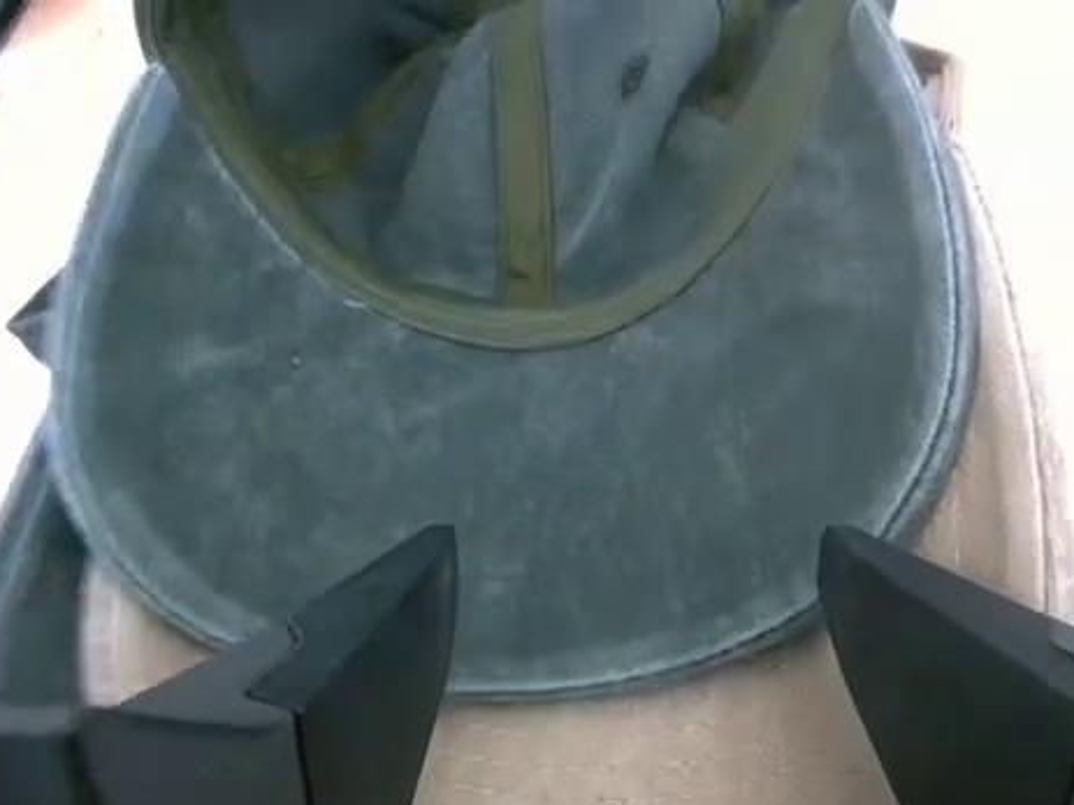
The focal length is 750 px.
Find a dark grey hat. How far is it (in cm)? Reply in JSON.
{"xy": [516, 281], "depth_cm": 19.2}
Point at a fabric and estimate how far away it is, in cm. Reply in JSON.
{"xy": [729, 752], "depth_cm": 11.8}
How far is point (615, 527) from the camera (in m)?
0.140
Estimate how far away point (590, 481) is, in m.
0.148
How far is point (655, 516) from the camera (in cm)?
13.8
